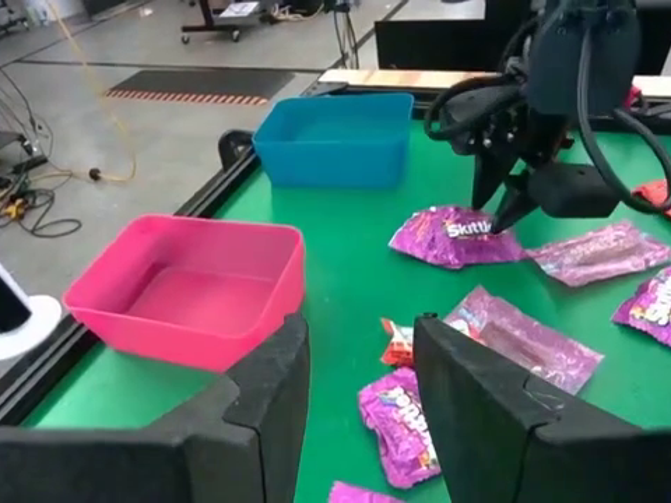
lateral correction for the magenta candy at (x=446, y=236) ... right
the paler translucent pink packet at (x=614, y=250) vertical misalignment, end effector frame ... down 79 millimeters
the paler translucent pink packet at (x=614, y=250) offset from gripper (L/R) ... right 254 millimeters
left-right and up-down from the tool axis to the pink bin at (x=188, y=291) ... left 146 millimeters; down 134 millimeters
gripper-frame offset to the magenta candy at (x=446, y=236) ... right 112 millimeters; down 80 millimeters; forward 331 millimeters
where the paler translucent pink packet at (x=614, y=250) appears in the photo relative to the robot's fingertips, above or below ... above
